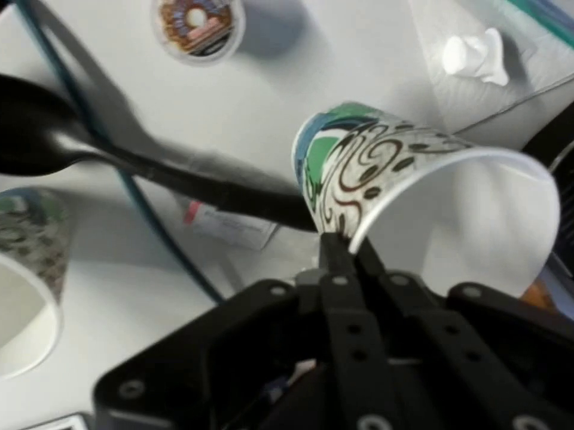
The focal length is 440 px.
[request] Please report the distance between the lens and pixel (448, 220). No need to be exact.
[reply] Its depth is about 21 cm.
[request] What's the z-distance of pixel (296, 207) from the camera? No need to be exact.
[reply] I'd estimate 34 cm.
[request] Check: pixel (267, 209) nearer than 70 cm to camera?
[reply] Yes
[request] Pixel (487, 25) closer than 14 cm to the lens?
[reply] No
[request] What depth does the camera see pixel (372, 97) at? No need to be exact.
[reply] Estimated at 33 cm.
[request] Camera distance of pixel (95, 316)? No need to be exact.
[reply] 36 cm.
